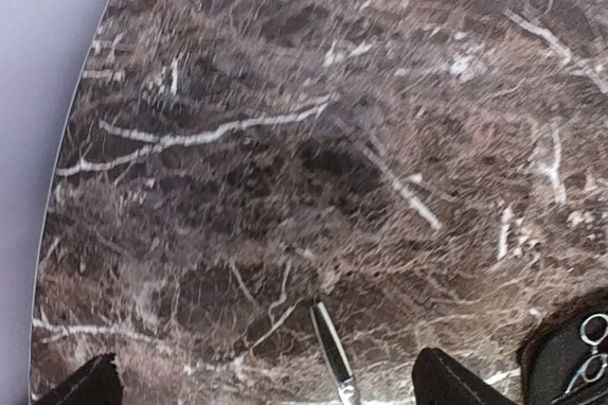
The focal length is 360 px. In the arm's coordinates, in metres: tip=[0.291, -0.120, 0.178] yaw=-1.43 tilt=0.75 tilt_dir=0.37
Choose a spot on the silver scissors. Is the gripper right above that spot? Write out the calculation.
Silver scissors: pixel (347, 390)
Spot straight below the gripper: (314, 326)
Gap right in the image: about 0.023 m
Gap up in the image: about -0.050 m
Image right, in the arm's axes = (cos(yaw), sin(yaw)) = (cos(-1.43), sin(-1.43)) = (0.140, -0.990)
Image up, in the arm's axes = (-sin(yaw), cos(yaw)) = (0.990, 0.140)
Move = gap right * image right + gap up * image up = 0.023 * (0.140, -0.990) + (-0.050) * (0.990, 0.140) = (-0.046, -0.030) m
Goal = tip + move = (0.291, -0.120) + (-0.046, -0.030) = (0.245, -0.150) m
Distance to move = sqrt((-0.046)^2 + (-0.030)^2) = 0.055 m
Lined up (within 0.02 m)? 0.055 >= 0.02, so no
